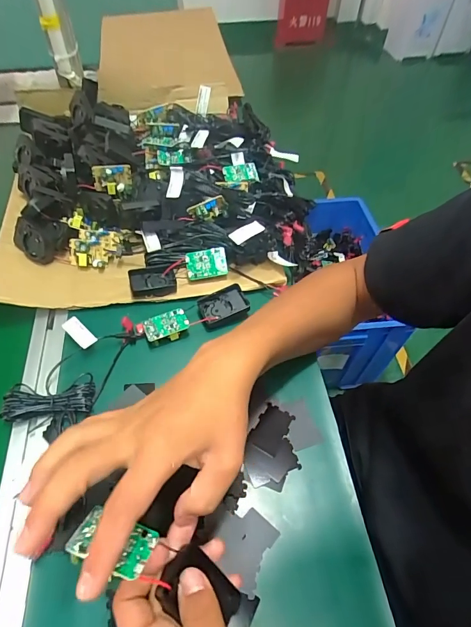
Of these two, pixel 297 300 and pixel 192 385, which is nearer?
pixel 192 385

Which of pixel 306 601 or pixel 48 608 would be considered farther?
pixel 48 608

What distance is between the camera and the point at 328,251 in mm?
1313

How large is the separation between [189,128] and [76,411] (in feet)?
1.538

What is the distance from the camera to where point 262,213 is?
54.8cm

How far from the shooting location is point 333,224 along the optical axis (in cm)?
133.9

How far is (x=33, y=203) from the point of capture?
0.491 m

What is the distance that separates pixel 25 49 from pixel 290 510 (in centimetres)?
102.1

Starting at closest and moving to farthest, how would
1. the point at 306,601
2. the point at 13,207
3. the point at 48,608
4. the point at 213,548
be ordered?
the point at 213,548, the point at 306,601, the point at 48,608, the point at 13,207

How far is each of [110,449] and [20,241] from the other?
376 mm

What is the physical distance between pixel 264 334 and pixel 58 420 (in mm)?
230

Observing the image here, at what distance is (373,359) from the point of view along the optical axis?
118.7 centimetres

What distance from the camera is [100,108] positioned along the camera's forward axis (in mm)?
628

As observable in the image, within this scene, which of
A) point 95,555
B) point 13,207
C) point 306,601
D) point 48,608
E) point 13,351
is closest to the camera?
point 95,555

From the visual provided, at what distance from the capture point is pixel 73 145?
23.13 inches

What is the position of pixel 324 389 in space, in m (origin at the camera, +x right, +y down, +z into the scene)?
(0.099, 0.087, 0.428)

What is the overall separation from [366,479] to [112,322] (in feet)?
1.206

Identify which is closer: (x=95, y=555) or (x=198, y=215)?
(x=95, y=555)

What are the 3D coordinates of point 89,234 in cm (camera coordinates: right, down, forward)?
(-20.0, -10.7, 51.6)

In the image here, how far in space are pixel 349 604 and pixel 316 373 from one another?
21.7cm

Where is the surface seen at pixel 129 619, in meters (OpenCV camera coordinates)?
(-0.066, 0.190, 0.220)

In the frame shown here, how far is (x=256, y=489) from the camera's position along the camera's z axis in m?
0.355

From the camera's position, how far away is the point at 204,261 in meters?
0.499
